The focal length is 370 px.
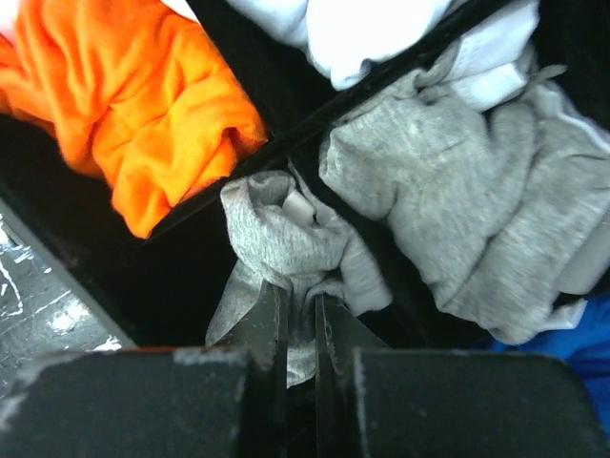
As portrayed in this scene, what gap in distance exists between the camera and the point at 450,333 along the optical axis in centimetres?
13.0

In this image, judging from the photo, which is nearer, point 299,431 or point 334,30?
point 334,30

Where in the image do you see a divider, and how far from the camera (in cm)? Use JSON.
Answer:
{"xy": [286, 143], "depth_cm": 10.6}

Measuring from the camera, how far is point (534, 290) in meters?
0.106

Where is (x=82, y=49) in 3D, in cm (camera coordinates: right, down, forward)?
(-6.2, -5.1, 10.2)

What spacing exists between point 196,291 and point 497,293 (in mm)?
111

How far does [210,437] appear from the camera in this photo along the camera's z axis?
0.040 m

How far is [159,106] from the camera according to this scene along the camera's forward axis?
0.115 m

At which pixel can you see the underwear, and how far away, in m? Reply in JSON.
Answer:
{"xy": [281, 239], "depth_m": 0.112}

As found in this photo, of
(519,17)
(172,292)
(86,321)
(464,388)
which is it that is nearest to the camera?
(464,388)

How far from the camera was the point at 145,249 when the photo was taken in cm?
13.9

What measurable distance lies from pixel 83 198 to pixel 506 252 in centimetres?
13.8

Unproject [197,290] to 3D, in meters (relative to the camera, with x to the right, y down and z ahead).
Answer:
(-0.046, 0.024, 0.154)

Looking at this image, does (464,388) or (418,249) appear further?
(418,249)

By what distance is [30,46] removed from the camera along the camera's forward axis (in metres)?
0.101

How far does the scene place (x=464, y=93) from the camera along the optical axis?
0.342 ft

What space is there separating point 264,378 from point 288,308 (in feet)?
0.178

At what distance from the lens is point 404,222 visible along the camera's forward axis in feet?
0.373

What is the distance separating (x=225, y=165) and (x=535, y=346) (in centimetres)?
11.3
